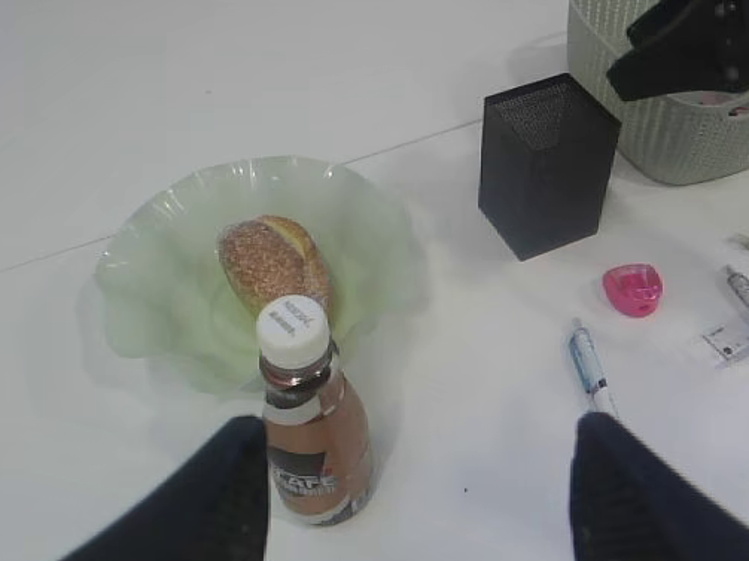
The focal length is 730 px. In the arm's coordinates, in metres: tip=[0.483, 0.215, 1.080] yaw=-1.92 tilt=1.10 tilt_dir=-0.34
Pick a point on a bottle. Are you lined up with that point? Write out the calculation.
Bottle: at (313, 412)
Going straight down, the gripper lands: below the image
Error right in the image ≈ -0.049 m
Error up in the image ≈ 0.130 m
Image right, in the arm's axes = (cos(yaw), sin(yaw)) = (cos(-1.92), sin(-1.92)) = (-0.342, -0.940)
Image up, in the arm's axes = (-sin(yaw), cos(yaw)) = (0.940, -0.342)
Move = error right * image right + error up * image up = -0.049 * (-0.342, -0.940) + 0.130 * (0.940, -0.342) = (0.139, 0.002) m
Target = tip + move = (0.483, 0.215) + (0.139, 0.002) = (0.622, 0.217) m
Length of the move = sqrt(0.139^2 + 0.002^2) = 0.139 m
Lined up (within 0.02 m)? 0.139 >= 0.02, so no
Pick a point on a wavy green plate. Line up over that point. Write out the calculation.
Wavy green plate: at (171, 305)
Going straight down, the gripper lands: below the image
Error right in the image ≈ -0.175 m
Error up in the image ≈ 0.280 m
Image right, in the arm's axes = (cos(yaw), sin(yaw)) = (cos(-1.92), sin(-1.92)) = (-0.342, -0.940)
Image up, in the arm's axes = (-sin(yaw), cos(yaw)) = (0.940, -0.342)
Move = error right * image right + error up * image up = -0.175 * (-0.342, -0.940) + 0.280 * (0.940, -0.342) = (0.323, 0.069) m
Target = tip + move = (0.483, 0.215) + (0.323, 0.069) = (0.806, 0.284) m
Length of the move = sqrt(0.323^2 + 0.069^2) = 0.330 m
Lined up before moving (within 0.02 m)? 0.330 >= 0.02, so no
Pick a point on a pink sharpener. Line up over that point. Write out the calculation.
Pink sharpener: at (632, 286)
Going straight down, the gripper lands: below the image
Error right in the image ≈ 0.156 m
Error up in the image ≈ 0.292 m
Image right, in the arm's axes = (cos(yaw), sin(yaw)) = (cos(-1.92), sin(-1.92)) = (-0.342, -0.940)
Image up, in the arm's axes = (-sin(yaw), cos(yaw)) = (0.940, -0.342)
Move = error right * image right + error up * image up = 0.156 * (-0.342, -0.940) + 0.292 * (0.940, -0.342) = (0.221, -0.247) m
Target = tip + move = (0.483, 0.215) + (0.221, -0.247) = (0.704, -0.032) m
Length of the move = sqrt(0.221^2 + (-0.247)^2) = 0.331 m
Lined up before moving (within 0.02 m)? 0.331 >= 0.02, so no
